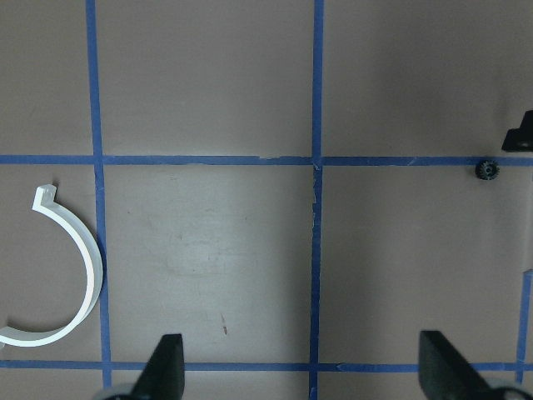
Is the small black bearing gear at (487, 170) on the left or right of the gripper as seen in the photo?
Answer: Right.
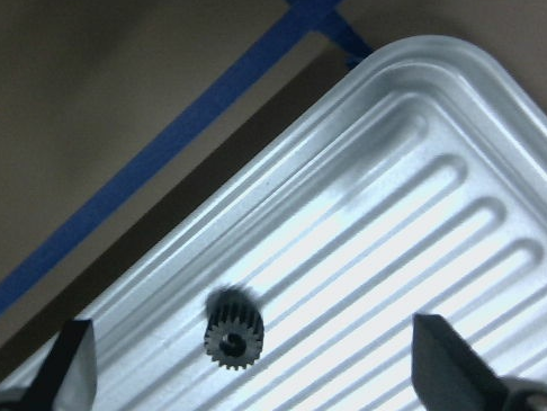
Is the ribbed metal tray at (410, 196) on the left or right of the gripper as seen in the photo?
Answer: Right.
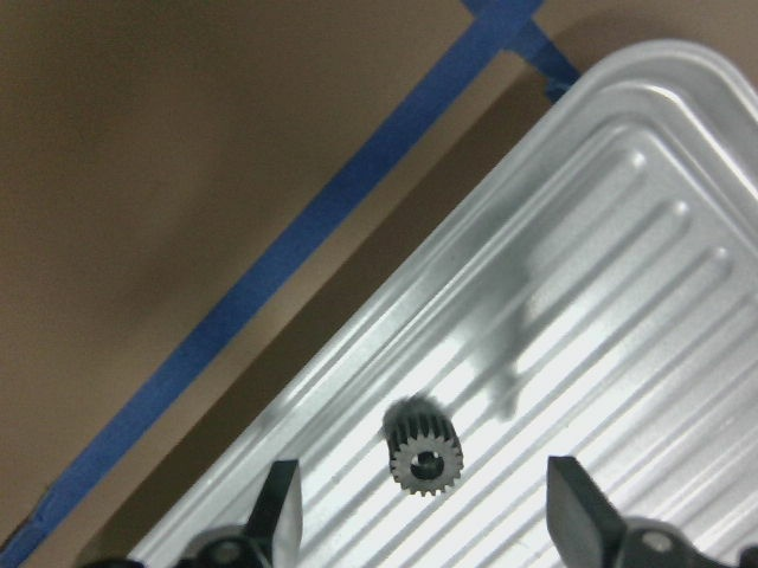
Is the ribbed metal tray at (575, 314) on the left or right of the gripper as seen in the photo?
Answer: Right.
